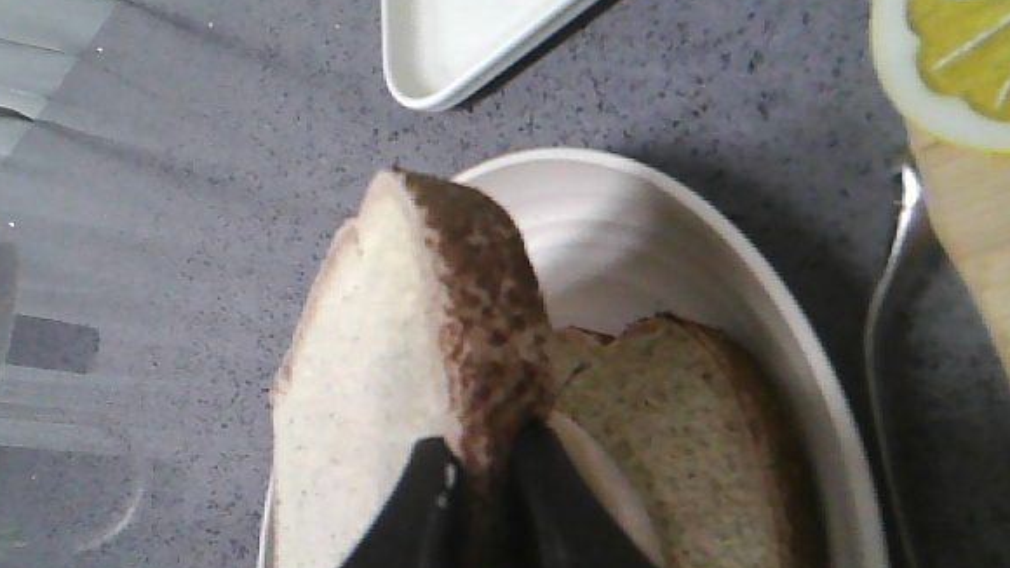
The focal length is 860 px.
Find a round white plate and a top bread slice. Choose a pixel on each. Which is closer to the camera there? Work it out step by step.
Round white plate: at (624, 244), depth ≈ 20.8 cm
Top bread slice: at (669, 396), depth ≈ 17.3 cm
Comparison: 17.3 < 20.8
Closer: top bread slice
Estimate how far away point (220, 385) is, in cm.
37.9
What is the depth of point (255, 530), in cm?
32.4
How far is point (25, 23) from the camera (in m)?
0.693
